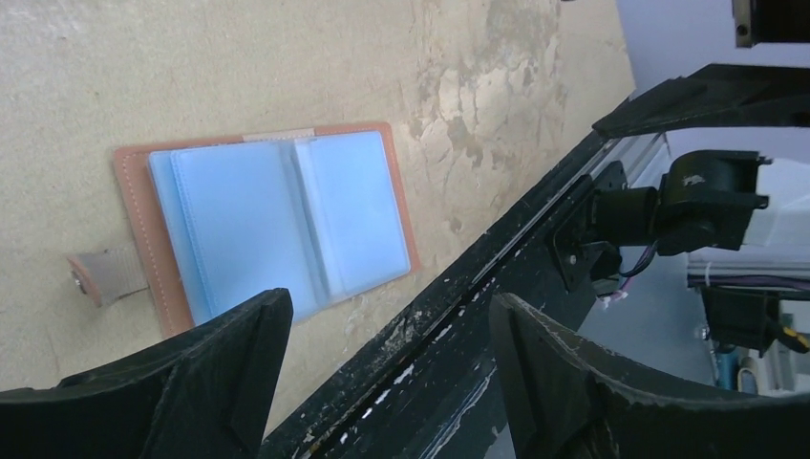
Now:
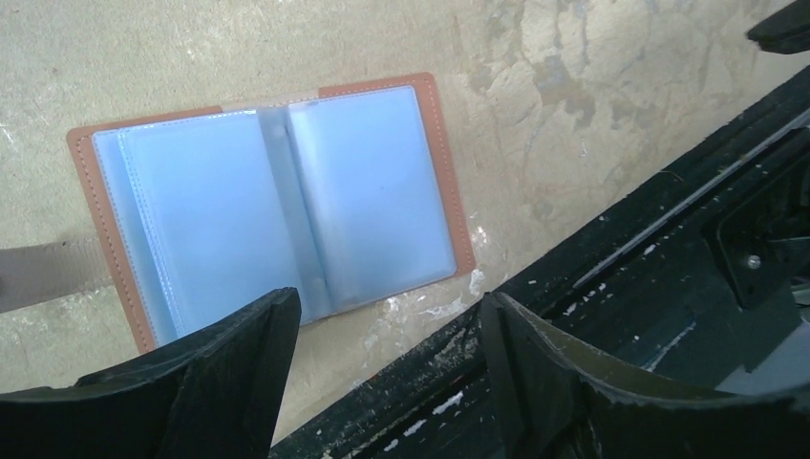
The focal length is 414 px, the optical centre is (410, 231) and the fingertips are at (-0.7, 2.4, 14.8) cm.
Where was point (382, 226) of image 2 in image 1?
[362, 236]
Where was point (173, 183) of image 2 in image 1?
[215, 199]
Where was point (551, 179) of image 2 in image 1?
[460, 203]
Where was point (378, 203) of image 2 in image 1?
[359, 218]
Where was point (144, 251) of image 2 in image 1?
[190, 259]
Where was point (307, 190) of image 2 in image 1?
[308, 208]
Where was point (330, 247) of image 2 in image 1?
[326, 253]
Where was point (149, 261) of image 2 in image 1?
[194, 268]
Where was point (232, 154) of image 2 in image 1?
[258, 176]
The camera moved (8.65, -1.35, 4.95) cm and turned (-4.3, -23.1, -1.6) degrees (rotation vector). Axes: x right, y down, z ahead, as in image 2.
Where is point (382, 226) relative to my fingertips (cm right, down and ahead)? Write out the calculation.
Same point in image 1: (362, 236)
Lens distortion: small
Corrected for the turn = (362, 236) rotated by (4.3, 23.1, 1.6) degrees = (533, 205)
Parallax in x = 533 − 382 = 151 px
Pixels from centre = 533 − 410 = 123 px
Depth = (focal length × move right − pixels from centre × move ahead) ÷ parallax = (414 × 8.65 − 123 × 4.95) ÷ 151 = (3581.1 − 608.85) ÷ 151 = 2972.25 ÷ 151 = 19.7 cm
Right of the camera = (x − centre x) × depth ÷ focal length = (382 − 410) × 19.7 ÷ 414 = -1.3 cm
Down from the camera = (y − centre y) × depth ÷ focal length = (226 − 231) × 19.7 ÷ 414 = -0.2 cm
Offset = (right, down, depth) − fingertips = (-1.3, -0.2, 19.7) − (-0.7, 2.4, 14.8) = (-0.6, -2.6, 4.9) cm
Would closing now pinch that exact spot? no
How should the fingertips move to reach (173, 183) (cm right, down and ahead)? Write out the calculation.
Same point in image 1: (215, 199)
Lens distortion: small
Corrected for the turn = (215, 199) rotated by (4.3, 23.1, 1.6) degrees = (395, 169)
Parallax in x = 395 − 173 = 222 px
Pixels from centre = 395 − 410 = -15 px
Depth = (focal length × move right − pixels from centre × move ahead) ÷ parallax = (414 × 8.65 − (-15) × 4.95) ÷ 222 = (3581.1 − (-74.25)) ÷ 222 = 3655.35 ÷ 222 = 16.5 cm
Right of the camera = (x − centre x) × depth ÷ focal length = (173 − 410) × 16.5 ÷ 414 = -9.4 cm
Down from the camera = (y − centre y) × depth ÷ focal length = (183 − 231) × 16.5 ÷ 414 = -1.9 cm
Offset = (right, down, depth) − fingertips = (-9.4, -1.9, 16.5) − (-0.7, 2.4, 14.8) = (-8.7, -4.3, 1.7) cm
Would closing now pinch that exact spot? no
